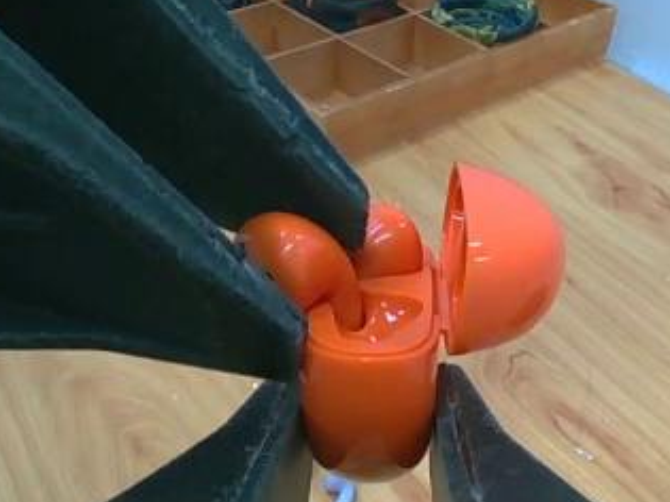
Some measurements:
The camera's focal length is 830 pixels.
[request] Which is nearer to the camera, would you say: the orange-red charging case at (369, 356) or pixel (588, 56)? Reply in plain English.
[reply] The closer one is the orange-red charging case at (369, 356).
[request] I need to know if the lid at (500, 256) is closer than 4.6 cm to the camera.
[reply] no
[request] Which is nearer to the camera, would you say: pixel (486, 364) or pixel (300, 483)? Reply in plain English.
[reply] Pixel (300, 483) is closer.
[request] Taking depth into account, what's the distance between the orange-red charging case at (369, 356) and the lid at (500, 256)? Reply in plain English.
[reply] Roughly 2.3 cm in a straight line.
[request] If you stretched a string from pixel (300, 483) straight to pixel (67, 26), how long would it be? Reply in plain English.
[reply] ~7.3 cm
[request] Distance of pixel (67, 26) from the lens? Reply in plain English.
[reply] The camera is 11.4 cm from pixel (67, 26).
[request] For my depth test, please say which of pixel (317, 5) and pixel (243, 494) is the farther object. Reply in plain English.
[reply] Farther: pixel (317, 5)
